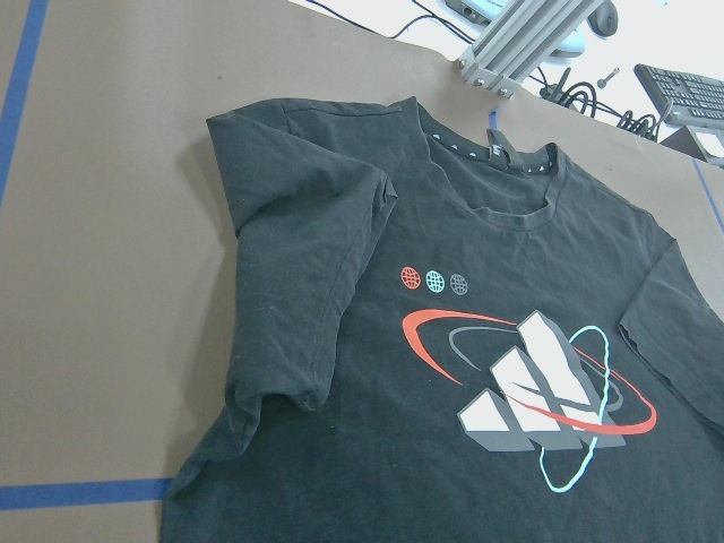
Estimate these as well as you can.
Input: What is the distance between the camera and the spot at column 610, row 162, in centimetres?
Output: 62.7 centimetres.
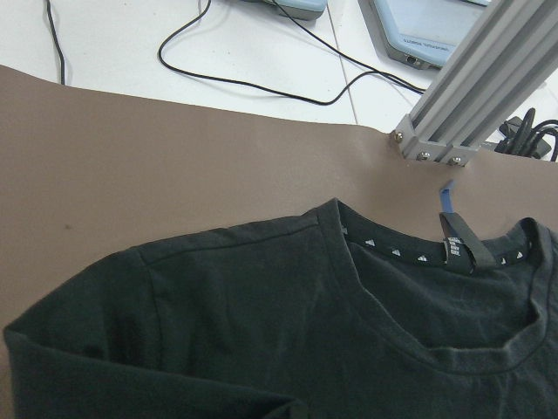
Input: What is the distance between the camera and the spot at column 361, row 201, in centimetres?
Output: 31.6 centimetres.
